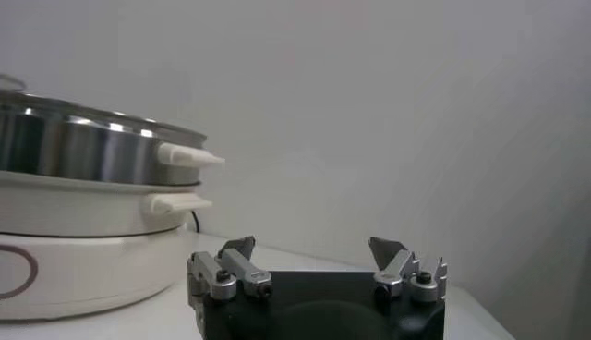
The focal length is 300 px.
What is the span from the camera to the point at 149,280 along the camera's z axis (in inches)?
14.57

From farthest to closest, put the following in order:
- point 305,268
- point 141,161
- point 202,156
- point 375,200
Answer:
point 375,200 → point 305,268 → point 202,156 → point 141,161

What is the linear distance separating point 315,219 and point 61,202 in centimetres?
50.0

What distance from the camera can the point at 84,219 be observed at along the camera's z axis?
12.28 inches

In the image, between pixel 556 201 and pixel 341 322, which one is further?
pixel 556 201

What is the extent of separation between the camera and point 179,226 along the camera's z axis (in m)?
0.43

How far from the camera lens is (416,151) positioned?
2.208ft

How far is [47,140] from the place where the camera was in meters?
0.29

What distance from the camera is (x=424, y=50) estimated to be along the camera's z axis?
664 millimetres

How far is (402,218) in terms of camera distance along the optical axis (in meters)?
0.68

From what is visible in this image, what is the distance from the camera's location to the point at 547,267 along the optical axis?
64.6 centimetres

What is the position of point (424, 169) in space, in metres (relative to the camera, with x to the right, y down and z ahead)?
(0.279, -0.004, 0.672)

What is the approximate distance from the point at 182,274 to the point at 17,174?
24.9cm

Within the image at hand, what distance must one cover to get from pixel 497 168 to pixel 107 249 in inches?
28.44

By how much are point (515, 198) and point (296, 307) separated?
0.69 metres

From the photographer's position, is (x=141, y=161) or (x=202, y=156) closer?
(x=141, y=161)

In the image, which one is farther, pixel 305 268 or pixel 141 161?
pixel 305 268

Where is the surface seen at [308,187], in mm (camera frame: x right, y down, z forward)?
(23, 37, 709)

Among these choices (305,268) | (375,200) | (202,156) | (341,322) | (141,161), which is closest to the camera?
(341,322)

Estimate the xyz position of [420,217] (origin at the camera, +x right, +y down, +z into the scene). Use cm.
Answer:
(27.3, 10.4, 67.6)

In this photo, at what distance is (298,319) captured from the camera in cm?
12.7

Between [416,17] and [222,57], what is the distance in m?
0.46

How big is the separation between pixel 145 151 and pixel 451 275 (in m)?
0.66
